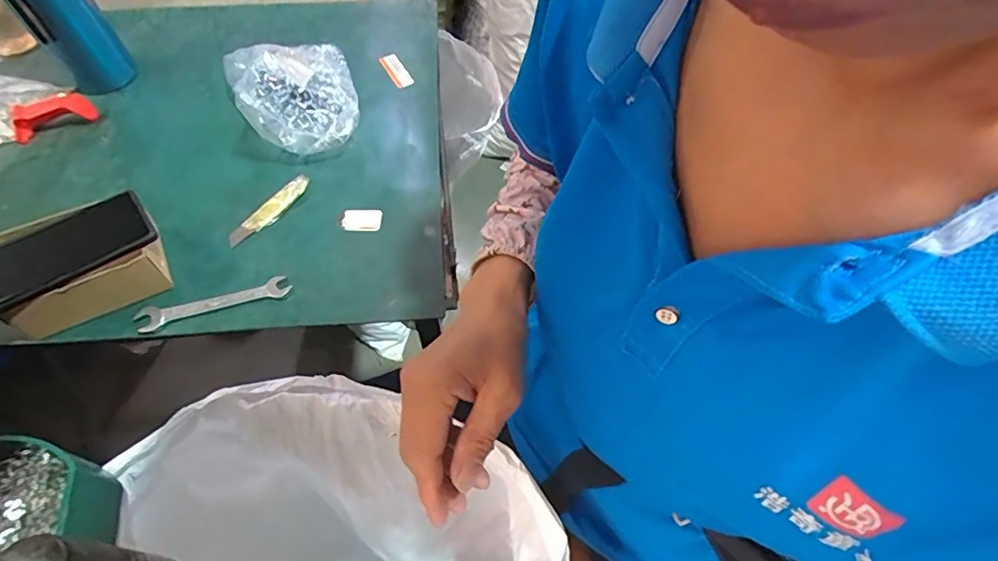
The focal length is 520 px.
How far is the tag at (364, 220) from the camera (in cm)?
59.7
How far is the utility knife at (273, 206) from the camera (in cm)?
60.4
